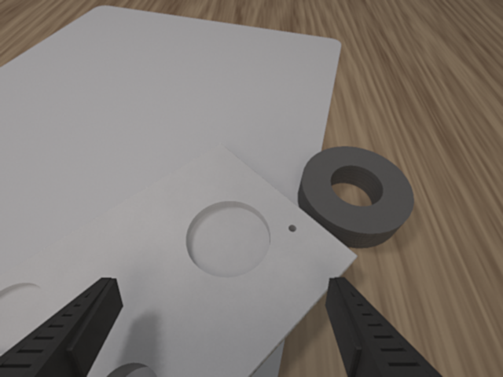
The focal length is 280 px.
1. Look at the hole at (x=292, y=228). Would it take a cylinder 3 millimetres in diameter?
Yes.
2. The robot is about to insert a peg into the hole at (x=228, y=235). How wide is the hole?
45 millimetres.
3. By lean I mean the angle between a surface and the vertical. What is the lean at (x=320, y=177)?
90°.
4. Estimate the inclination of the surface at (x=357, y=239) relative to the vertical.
0°.
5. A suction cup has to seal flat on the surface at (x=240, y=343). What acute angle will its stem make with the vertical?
0°.
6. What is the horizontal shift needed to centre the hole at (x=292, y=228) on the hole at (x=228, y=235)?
35 millimetres.
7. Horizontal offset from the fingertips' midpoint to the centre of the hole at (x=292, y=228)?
53 millimetres.
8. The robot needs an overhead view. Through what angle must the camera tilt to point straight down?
37°.
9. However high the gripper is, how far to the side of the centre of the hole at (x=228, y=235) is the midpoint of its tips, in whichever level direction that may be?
35 millimetres.
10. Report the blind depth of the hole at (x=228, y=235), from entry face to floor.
6 millimetres.
